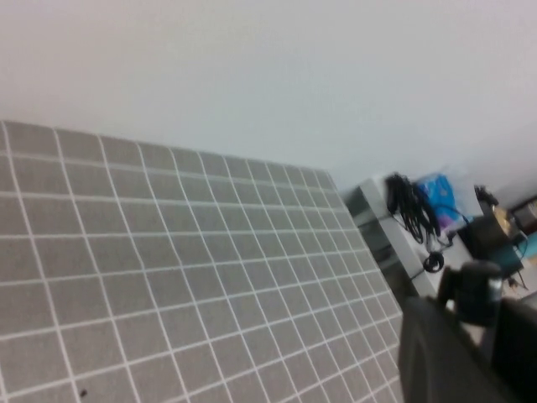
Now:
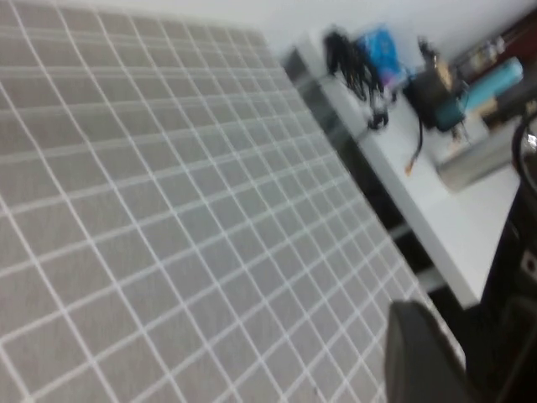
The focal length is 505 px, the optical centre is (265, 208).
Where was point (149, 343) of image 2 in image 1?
out of view
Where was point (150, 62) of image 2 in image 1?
[235, 195]
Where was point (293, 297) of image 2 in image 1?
out of view
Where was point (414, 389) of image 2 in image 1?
on the gripper
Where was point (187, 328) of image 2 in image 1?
out of view
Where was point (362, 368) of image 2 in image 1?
out of view
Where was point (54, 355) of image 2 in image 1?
out of view
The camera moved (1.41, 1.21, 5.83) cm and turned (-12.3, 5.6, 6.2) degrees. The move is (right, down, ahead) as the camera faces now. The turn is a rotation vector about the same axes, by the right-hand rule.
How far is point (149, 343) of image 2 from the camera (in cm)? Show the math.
Match in image 1: out of view, so can't triangulate
Depth by eye ≈ 34.3 cm
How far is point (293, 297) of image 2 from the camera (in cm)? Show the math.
Match in image 1: out of view, so can't triangulate
Depth by eye ≈ 47.5 cm
